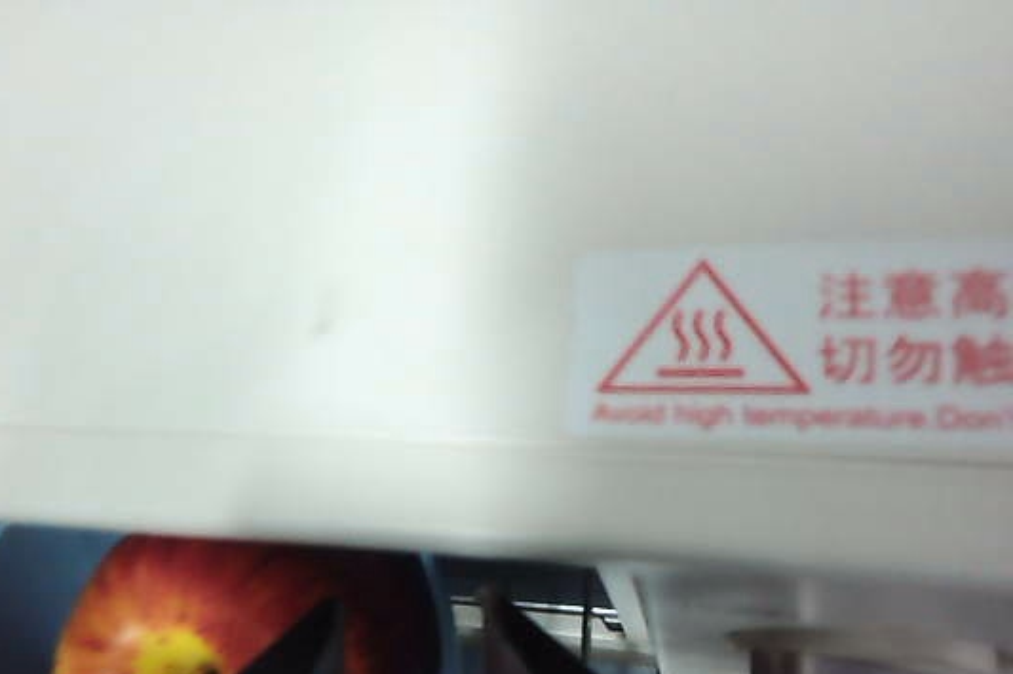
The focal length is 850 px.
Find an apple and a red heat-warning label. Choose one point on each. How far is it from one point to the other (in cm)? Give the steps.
Apple: at (208, 663), depth: about 14.8 cm
Red heat-warning label: at (797, 350), depth: about 8.2 cm
Offset across the image: about 8.6 cm
Depth offset = 14.8 - 8.2 = 6.6 cm
Straight-line distance = sqrt(offset across the image^2 + depth offset^2) = sqrt(8.6^2 + 6.6^2) = 10.8 cm
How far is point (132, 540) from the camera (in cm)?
15.9
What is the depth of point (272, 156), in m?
0.104
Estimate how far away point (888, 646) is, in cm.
11.5
